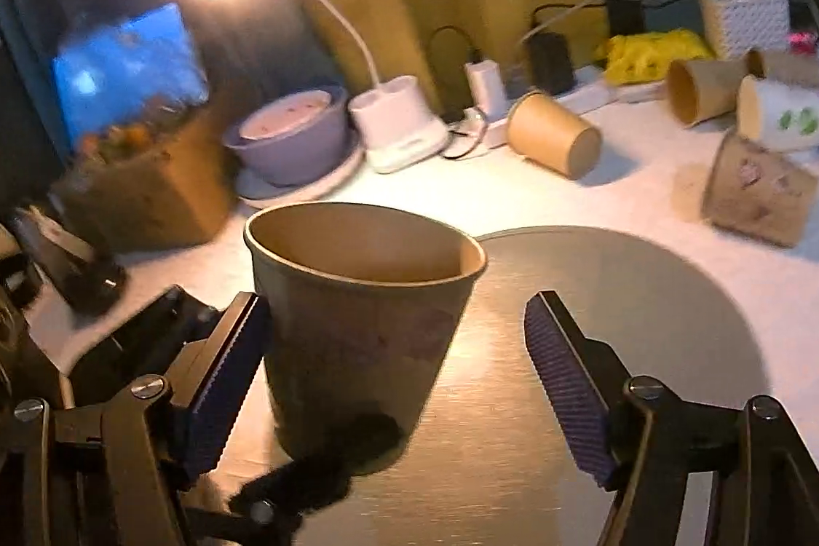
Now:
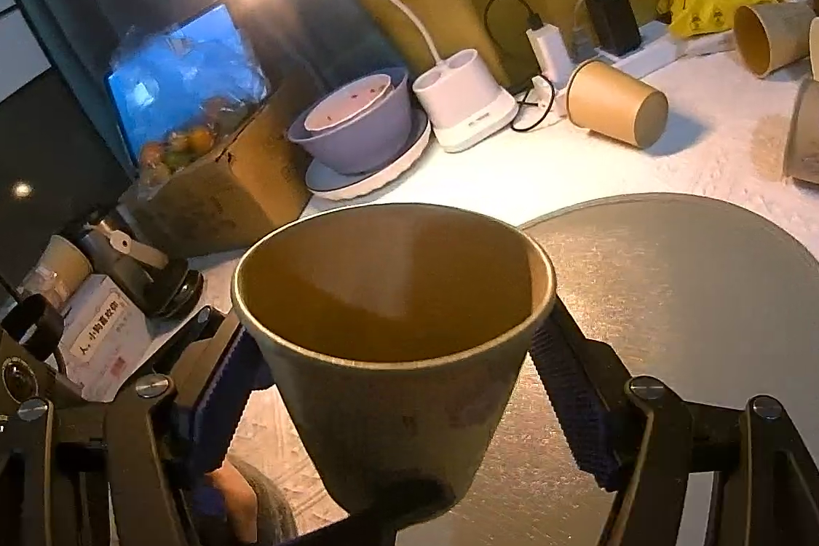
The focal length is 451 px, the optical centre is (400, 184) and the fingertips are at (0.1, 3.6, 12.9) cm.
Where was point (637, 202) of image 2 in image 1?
[557, 233]
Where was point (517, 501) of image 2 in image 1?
[438, 502]
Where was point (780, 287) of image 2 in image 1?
[694, 316]
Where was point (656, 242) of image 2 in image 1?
[575, 270]
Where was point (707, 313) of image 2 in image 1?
[620, 337]
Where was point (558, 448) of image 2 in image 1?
[476, 454]
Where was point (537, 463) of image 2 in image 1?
[455, 467]
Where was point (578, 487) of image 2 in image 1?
[498, 490]
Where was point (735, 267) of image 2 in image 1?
[649, 297]
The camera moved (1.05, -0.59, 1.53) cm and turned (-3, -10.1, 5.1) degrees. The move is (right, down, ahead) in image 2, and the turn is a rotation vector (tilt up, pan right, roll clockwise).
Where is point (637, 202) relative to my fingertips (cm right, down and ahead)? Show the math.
In image 1: (557, 233)
Lens distortion: too large to triangulate
Depth ≈ 31.2 cm
Right of the camera ≈ 18.2 cm
Down from the camera ≈ 1.4 cm
Offset = (right, down, depth) - fingertips = (18.2, 1.4, 31.2) - (0.1, 3.6, 12.9) = (18.1, -2.2, 18.3) cm
Between the fingers? no
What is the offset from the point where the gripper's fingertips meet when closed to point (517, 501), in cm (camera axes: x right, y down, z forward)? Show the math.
In image 1: (438, 502)
Lens distortion: too large to triangulate
Depth ≈ 18.9 cm
Right of the camera ≈ 6.2 cm
Down from the camera ≈ 16.7 cm
Offset = (right, down, depth) - fingertips = (6.2, 16.7, 18.9) - (0.1, 3.6, 12.9) = (6.1, 13.1, 6.0) cm
Between the fingers? no
